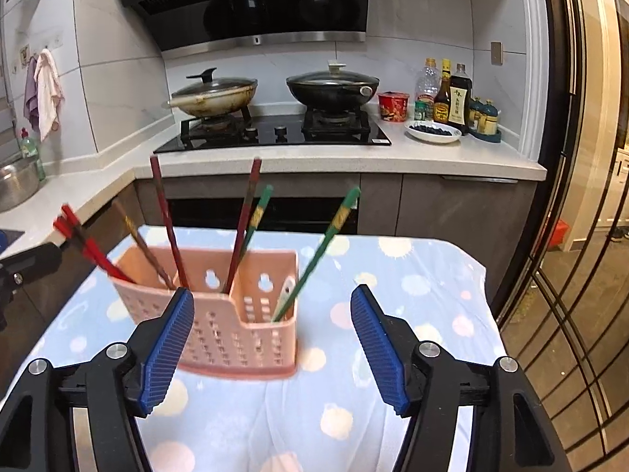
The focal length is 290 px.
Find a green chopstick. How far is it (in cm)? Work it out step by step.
Location: (266, 194)
Edges: (239, 257), (270, 184)
Span in pixels = √((270 - 239)² + (257 - 184)²) = 79 px
Physical span ≈ 7.5 cm
Distance = focal length × physical span / span in pixels = 290 × 7.5 / 79 = 27.5 cm
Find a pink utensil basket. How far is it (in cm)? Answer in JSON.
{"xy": [235, 342], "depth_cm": 27.3}
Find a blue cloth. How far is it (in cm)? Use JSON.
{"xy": [313, 442], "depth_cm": 23.3}
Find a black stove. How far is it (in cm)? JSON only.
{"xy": [321, 130], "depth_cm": 92.5}
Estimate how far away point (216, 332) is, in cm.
26.7
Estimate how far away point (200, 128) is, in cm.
104.2
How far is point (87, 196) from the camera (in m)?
0.67
